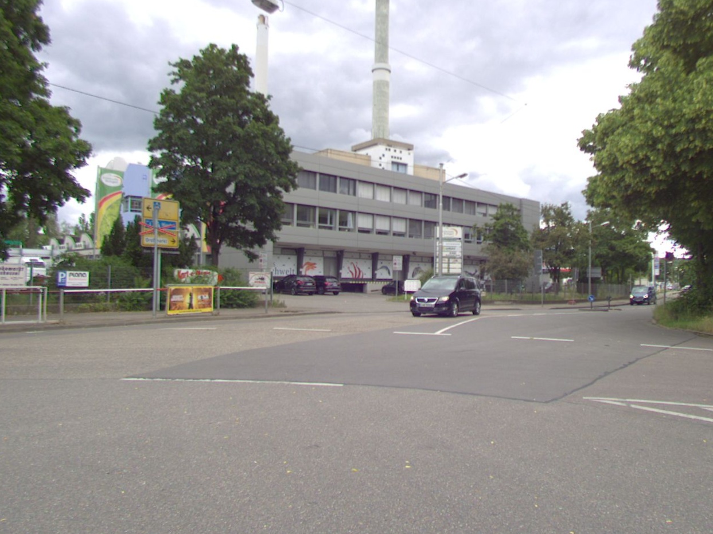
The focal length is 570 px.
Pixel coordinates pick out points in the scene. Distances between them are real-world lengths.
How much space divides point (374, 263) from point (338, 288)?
12.2m

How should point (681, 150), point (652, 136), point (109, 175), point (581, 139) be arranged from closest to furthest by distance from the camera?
point (652, 136)
point (681, 150)
point (581, 139)
point (109, 175)

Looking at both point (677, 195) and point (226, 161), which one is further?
point (226, 161)

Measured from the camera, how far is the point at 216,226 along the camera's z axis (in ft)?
88.6

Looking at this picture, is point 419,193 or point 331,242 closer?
point 331,242

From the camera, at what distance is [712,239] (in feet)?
79.5

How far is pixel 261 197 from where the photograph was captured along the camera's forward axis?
29.7 m

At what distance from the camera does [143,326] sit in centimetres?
1696

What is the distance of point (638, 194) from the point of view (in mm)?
17755

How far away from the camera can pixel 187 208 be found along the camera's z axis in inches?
964

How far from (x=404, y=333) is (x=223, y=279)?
12.3 meters

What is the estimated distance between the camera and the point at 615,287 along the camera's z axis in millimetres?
67520

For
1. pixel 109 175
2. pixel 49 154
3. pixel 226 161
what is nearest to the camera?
pixel 49 154

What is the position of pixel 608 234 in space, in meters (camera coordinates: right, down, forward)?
(32.38, -4.10, 71.28)

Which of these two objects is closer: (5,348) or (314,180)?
(5,348)

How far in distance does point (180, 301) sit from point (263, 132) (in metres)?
9.26

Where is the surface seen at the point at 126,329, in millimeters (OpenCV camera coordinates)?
(-6212, 1623, 16138)

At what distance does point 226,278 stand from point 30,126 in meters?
9.28

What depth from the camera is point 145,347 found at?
11.2 m

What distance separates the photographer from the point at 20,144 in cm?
1783

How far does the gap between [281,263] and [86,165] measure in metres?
34.3

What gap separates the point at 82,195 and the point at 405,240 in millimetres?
42855

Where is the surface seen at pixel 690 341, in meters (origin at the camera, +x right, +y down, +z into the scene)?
(8.80, 1.91, 14.51)
